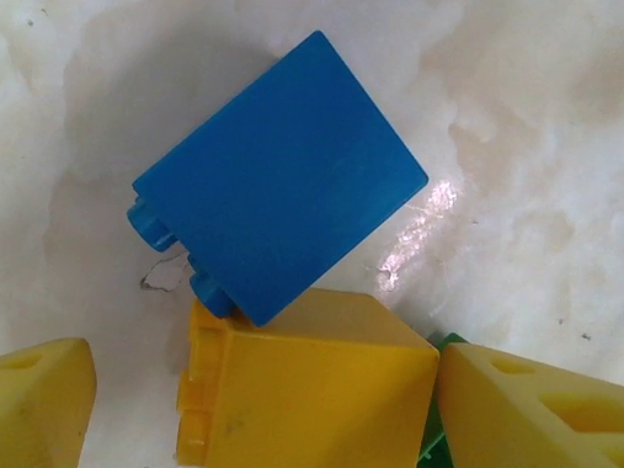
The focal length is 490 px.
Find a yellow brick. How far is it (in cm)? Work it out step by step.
Position in the image: (302, 388)
Endpoints: (180, 384), (433, 384)
Size in the image = 433 - 180 = 253 px
Real size ≈ 4.6 cm
Distance = focal length × real size / size in the image = 490 × 4.6 / 253 = 8.9 cm
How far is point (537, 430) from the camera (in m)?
0.062
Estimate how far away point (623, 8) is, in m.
0.119
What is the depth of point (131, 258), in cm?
10.6
